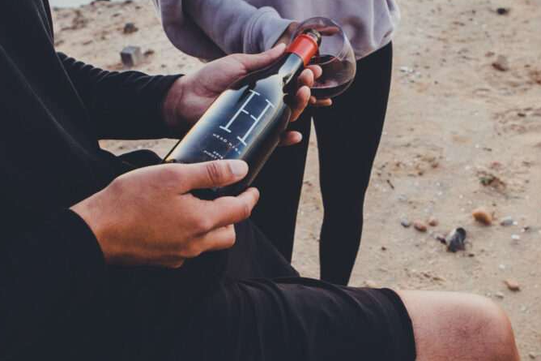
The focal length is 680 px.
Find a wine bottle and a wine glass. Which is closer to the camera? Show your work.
Wine bottle: at (249, 118), depth ≈ 67.7 cm
Wine glass: at (331, 58), depth ≈ 88.5 cm
Compare the depths: 67.7 < 88.5
Answer: wine bottle
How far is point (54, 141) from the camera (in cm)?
62.1
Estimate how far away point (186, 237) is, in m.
0.581
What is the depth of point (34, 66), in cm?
65.1
